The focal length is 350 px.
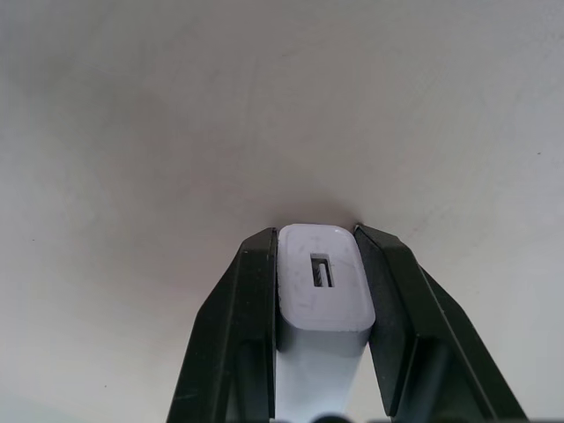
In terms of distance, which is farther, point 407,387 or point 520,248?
point 520,248

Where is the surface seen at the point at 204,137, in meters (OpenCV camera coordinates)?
(-0.019, -0.018, 0.088)

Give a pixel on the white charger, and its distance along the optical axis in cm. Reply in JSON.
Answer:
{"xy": [323, 291], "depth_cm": 7.9}

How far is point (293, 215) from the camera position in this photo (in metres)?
0.10

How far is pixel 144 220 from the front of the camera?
0.10 meters

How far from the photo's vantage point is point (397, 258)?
0.08 metres

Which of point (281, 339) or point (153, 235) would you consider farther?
point (153, 235)

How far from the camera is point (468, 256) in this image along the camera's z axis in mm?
107

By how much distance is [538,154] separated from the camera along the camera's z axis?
8.8cm

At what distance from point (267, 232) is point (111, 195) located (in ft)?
0.14

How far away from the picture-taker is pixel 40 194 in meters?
0.10

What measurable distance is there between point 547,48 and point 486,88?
0.01 m

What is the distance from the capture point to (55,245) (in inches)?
4.14

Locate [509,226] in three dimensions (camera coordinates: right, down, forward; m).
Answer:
(0.066, 0.005, 0.100)

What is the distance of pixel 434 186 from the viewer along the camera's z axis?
0.10 m

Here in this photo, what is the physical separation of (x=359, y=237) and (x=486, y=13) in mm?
57

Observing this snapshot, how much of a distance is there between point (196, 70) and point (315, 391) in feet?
0.28
